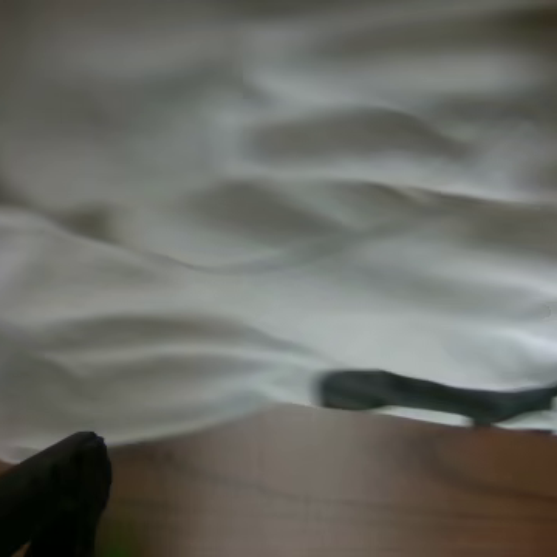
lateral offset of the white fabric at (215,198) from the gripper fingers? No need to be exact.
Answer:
4 centimeters to the left
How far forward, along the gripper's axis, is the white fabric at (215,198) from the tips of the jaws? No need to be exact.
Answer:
7 centimeters
